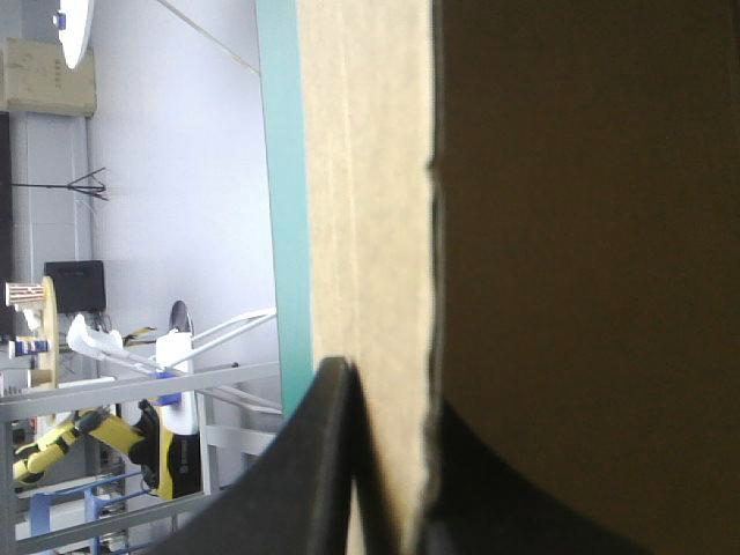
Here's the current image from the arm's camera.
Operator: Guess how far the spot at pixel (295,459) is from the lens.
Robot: The spot at pixel (295,459) sits about 0.079 m away.
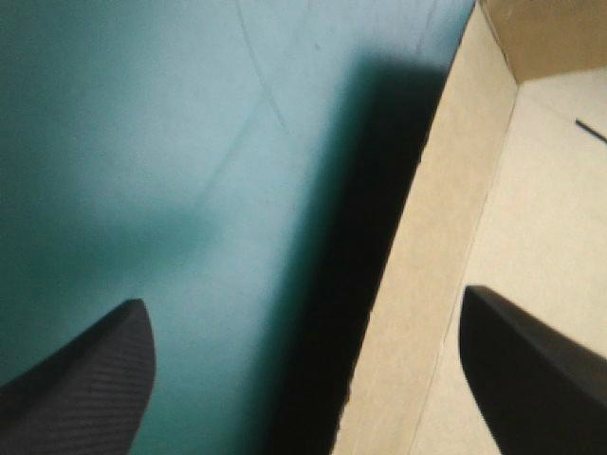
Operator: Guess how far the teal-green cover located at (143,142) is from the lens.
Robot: The teal-green cover located at (143,142) sits about 0.191 m away.
